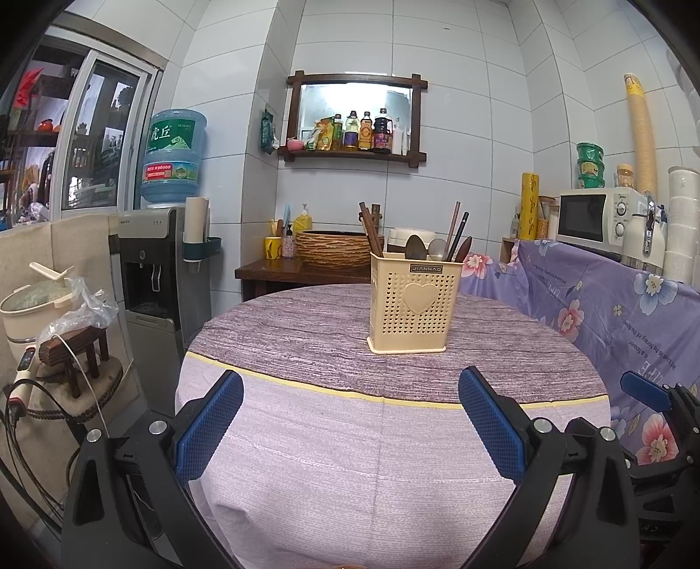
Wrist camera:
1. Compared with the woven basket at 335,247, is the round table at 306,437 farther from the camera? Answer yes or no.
No
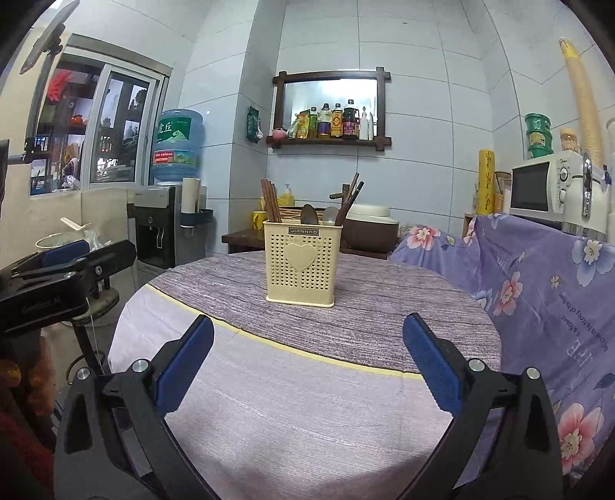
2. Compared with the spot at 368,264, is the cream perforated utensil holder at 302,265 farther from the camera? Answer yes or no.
No
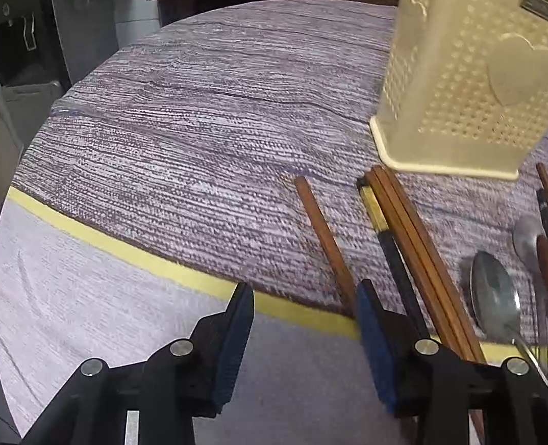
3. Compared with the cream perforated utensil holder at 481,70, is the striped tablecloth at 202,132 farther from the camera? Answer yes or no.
Yes
